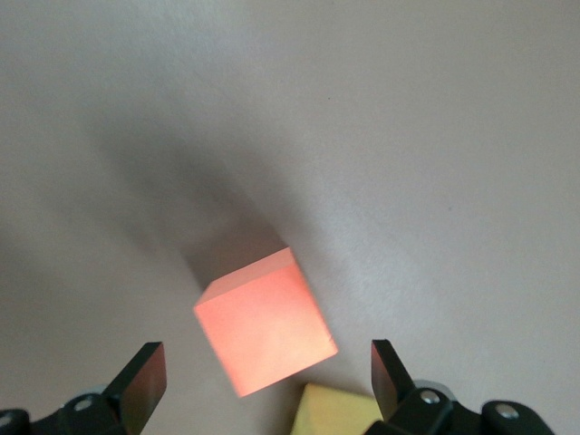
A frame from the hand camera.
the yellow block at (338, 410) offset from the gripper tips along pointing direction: 6.8 cm
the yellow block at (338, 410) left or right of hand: right
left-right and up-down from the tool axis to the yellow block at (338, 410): right: 4.3 cm / down: 8.1 cm
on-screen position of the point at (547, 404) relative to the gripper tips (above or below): below
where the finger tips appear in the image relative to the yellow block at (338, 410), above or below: above
